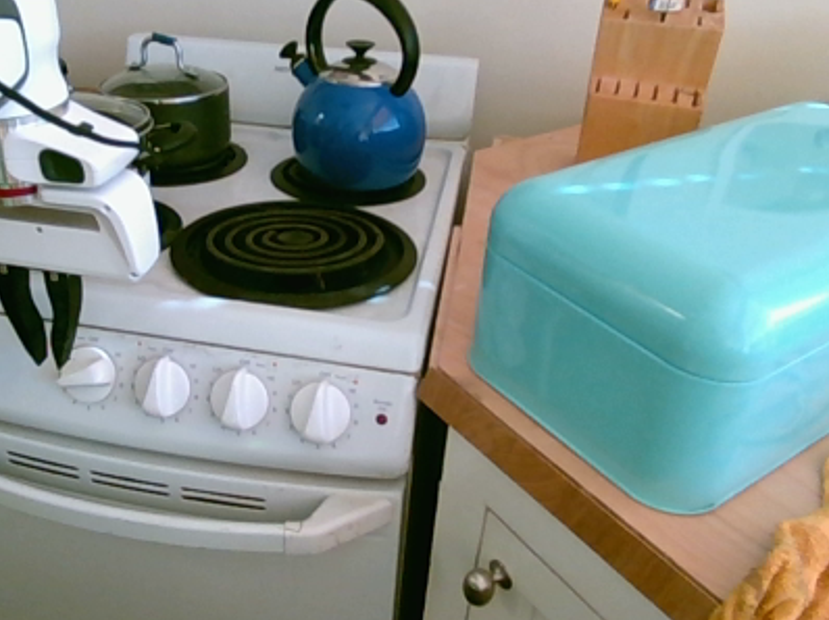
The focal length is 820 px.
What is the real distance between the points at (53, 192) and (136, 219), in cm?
5.8
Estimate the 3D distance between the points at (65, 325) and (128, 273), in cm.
8.7
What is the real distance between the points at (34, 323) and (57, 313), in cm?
3.9
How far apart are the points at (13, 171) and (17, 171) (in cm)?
0.3
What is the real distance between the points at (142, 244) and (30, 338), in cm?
15.0
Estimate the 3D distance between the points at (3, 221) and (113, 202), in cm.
9.9
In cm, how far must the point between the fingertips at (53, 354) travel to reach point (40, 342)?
1.5
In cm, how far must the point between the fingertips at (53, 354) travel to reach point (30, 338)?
2.5
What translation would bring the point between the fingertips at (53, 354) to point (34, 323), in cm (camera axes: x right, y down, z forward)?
-1.1, -2.6, -1.2
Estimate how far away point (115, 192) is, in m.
0.553
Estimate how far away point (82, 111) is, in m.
0.582
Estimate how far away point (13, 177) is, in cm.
54.5
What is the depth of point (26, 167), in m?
0.540
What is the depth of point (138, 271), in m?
0.583
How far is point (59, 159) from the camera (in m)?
0.535
